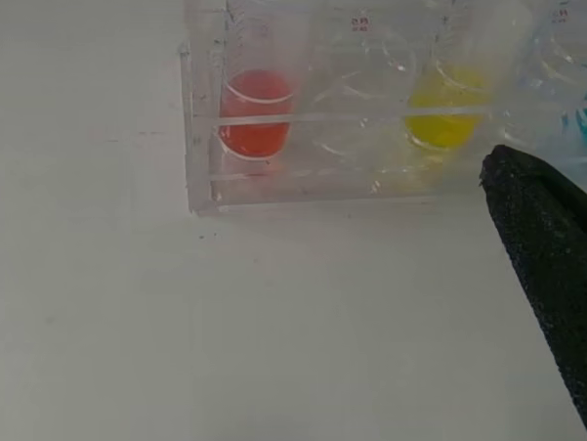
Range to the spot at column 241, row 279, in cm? approx. 26.6 centimeters
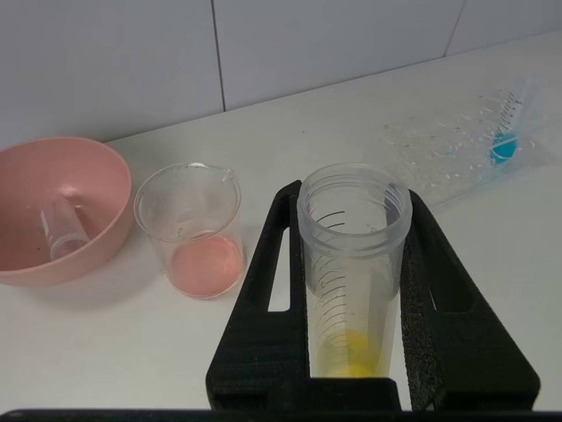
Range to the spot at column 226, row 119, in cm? approx. 52.1 centimeters
